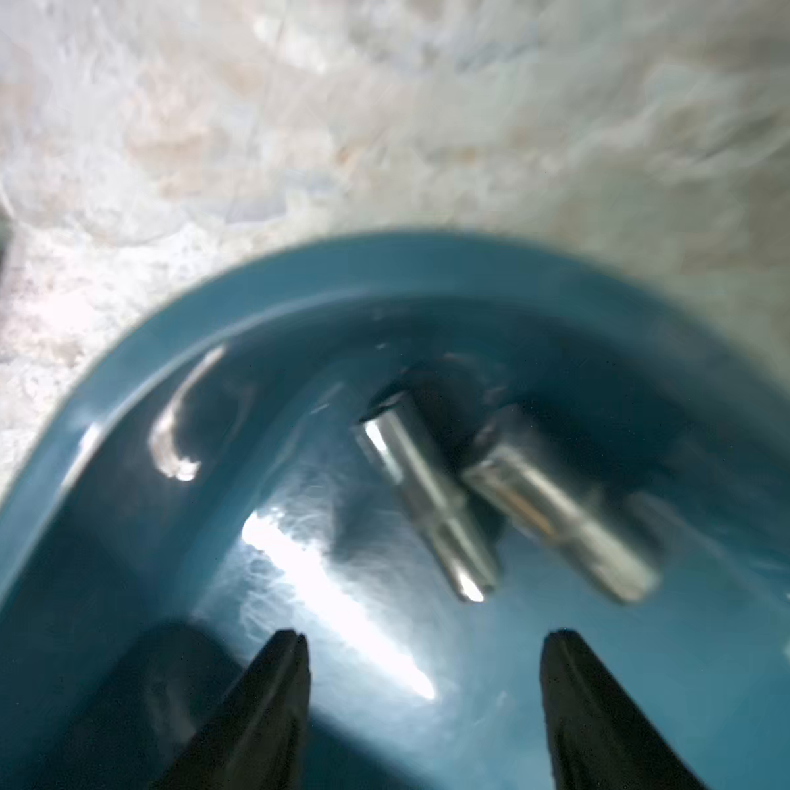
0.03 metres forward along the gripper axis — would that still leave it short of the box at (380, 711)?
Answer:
No.
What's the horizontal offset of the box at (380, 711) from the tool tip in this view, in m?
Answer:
0.013 metres left.
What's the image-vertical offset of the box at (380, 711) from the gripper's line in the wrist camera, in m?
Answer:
0.046 metres down.
